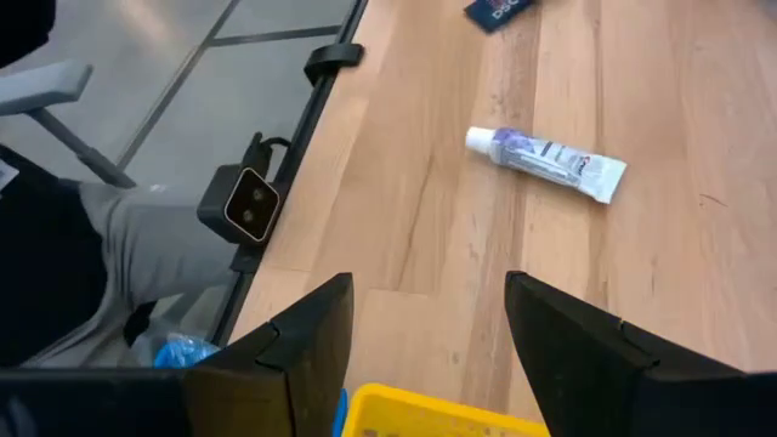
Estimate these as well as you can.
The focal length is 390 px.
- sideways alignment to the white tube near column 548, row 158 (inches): right: 4
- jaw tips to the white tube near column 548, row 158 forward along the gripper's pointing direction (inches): 6
